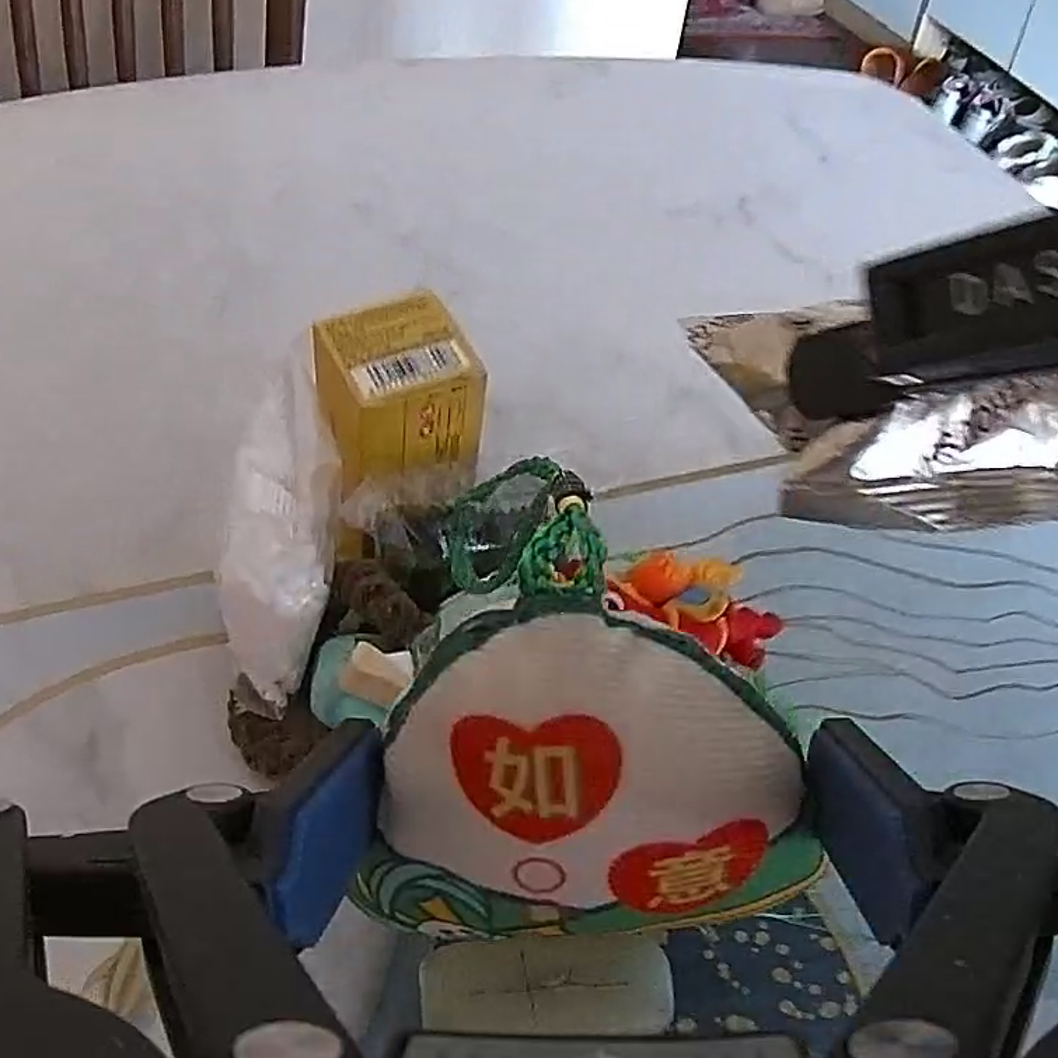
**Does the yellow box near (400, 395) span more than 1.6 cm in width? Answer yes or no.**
Yes.

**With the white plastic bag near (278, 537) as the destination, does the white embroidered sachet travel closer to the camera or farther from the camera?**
Farther.

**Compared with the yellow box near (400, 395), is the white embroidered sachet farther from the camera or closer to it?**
Closer.

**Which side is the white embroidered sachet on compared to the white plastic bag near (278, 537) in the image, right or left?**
Right.

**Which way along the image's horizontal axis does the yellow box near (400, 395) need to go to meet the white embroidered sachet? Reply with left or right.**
Right.

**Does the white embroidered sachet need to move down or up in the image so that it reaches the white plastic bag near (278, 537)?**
Up.

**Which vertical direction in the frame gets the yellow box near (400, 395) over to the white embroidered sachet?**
Down.

